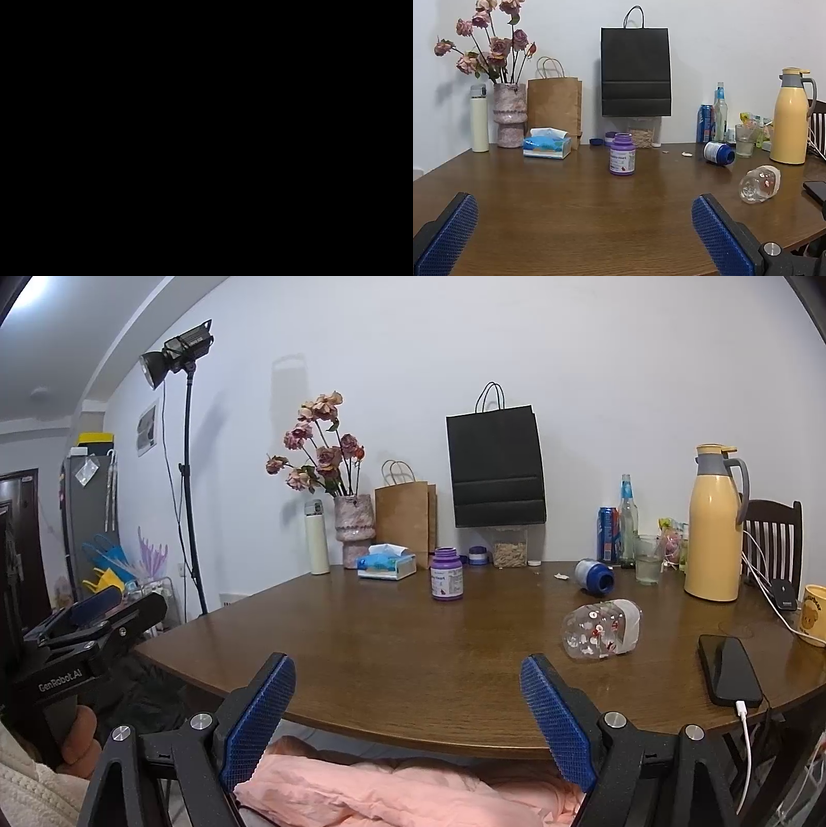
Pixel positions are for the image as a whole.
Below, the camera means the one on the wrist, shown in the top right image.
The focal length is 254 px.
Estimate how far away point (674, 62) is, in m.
1.005
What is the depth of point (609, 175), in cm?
63.3
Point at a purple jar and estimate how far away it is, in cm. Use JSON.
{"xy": [621, 155], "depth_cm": 61.5}
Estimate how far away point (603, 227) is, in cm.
37.1
